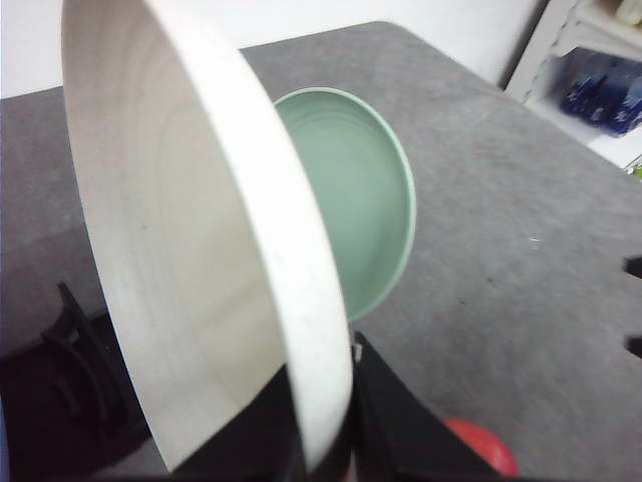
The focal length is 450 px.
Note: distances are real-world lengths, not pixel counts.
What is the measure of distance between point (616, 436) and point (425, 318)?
0.196m

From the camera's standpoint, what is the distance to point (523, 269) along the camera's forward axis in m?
0.537

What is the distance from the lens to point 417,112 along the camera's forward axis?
731mm

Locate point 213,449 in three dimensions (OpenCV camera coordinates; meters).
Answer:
(-0.020, 0.034, 0.075)

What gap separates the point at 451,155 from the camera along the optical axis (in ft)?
2.194

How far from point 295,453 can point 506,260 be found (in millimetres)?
511

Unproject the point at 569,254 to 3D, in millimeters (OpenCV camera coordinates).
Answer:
(292, 17, 570)

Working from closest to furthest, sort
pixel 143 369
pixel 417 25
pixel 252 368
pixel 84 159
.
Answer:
pixel 252 368 < pixel 84 159 < pixel 143 369 < pixel 417 25

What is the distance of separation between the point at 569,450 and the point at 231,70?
44.4 centimetres

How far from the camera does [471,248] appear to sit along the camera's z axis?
546 mm

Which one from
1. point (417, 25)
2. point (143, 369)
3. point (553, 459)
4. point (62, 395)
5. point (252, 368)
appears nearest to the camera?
point (252, 368)

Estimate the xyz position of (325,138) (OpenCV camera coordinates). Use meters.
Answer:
(-0.008, -0.090, 0.402)

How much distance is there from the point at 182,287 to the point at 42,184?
380mm

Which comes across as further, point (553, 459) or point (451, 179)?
point (451, 179)

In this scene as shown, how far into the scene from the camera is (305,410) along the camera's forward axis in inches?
3.03

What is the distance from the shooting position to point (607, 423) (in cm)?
42.1

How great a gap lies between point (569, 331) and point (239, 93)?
19.90 inches

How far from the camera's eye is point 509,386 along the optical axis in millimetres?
430

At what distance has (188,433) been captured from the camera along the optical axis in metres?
0.201

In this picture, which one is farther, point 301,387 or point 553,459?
point 553,459

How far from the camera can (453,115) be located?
2.441 feet

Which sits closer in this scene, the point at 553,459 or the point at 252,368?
the point at 252,368

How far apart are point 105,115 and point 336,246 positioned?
0.250 m
